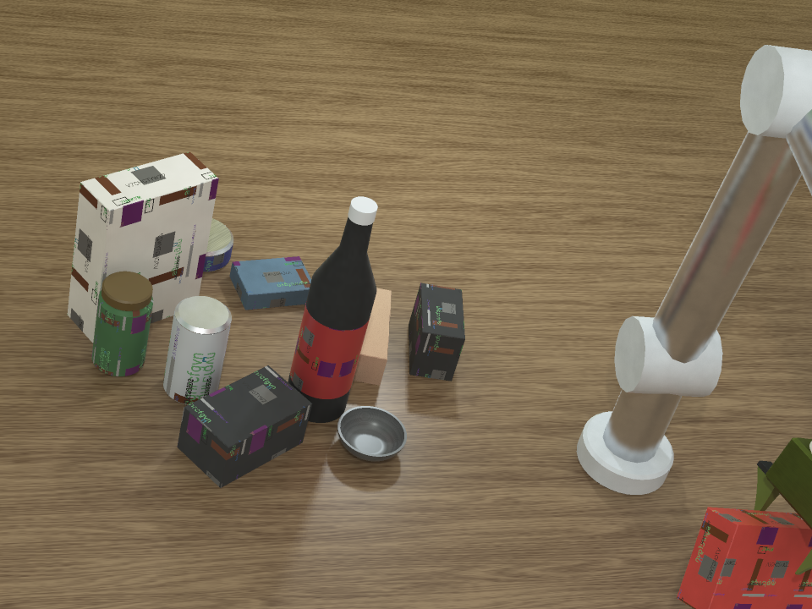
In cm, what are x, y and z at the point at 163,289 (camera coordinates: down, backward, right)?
(-1.8, -182.2, -29.9)

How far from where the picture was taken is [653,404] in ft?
5.69

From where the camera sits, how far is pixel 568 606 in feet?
5.38

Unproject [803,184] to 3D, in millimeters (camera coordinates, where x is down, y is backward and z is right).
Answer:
(-200, -2464, 663)

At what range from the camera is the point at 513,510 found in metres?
1.74

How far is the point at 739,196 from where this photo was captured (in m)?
1.53

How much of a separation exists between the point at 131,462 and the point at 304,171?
65.5 centimetres

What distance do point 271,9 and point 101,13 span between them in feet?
0.98

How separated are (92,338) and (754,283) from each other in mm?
995

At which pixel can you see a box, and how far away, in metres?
(244, 425), 1.652 metres

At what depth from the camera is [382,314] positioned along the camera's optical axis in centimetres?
188.9

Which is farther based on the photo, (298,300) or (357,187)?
(357,187)

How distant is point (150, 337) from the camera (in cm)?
182.8

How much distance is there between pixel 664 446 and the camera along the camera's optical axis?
6.002 ft

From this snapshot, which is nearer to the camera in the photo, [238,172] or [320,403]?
[320,403]

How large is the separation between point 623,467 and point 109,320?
0.64 meters

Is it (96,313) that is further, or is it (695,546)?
(96,313)

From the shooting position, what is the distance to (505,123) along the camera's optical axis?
2.40m
